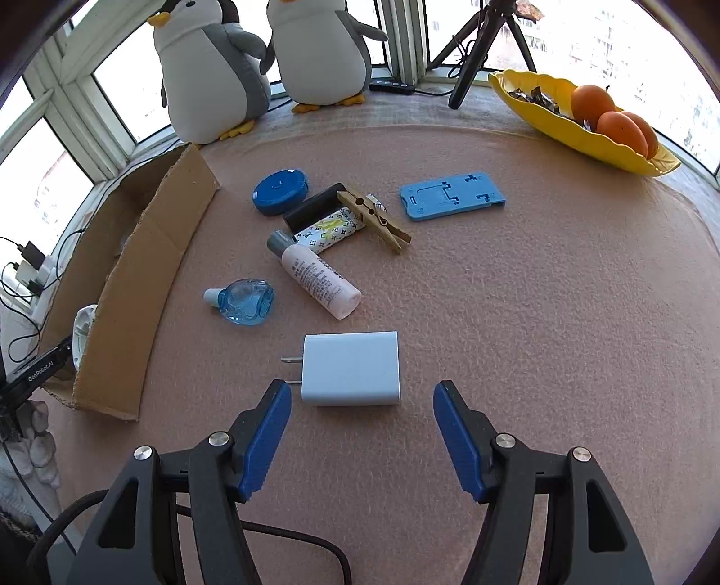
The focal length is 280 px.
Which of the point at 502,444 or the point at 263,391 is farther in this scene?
the point at 263,391

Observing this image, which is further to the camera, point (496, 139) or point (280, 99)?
point (280, 99)

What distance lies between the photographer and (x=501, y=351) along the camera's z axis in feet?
0.462

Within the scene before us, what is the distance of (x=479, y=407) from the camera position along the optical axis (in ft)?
0.428

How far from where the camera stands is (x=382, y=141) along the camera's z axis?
0.241 metres

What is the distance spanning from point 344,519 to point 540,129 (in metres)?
0.376

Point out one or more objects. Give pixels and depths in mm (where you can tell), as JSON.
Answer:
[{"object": "clear blue liquid refill bottle", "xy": [245, 301]}, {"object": "white rectangular wall charger", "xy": [351, 368], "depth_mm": 127}, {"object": "wooden clothespin", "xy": [375, 221], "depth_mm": 172}, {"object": "flat blue plastic phone stand", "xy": [452, 195], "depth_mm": 187}, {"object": "round blue case", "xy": [279, 191], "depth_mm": 209}]

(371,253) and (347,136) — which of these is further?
(347,136)

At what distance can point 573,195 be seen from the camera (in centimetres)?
18.1

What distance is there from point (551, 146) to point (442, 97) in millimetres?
165

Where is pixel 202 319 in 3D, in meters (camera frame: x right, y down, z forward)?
(-0.118, 0.005, 0.182)

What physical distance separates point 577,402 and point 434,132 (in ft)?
0.900

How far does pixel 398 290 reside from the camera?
0.167 meters

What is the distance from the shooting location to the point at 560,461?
0.209 ft

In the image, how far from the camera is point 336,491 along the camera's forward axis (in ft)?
0.404

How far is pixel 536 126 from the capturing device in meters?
0.204

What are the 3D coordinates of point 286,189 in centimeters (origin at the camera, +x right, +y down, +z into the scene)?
(-6.2, -10.3, 20.9)

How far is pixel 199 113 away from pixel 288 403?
42.7 cm
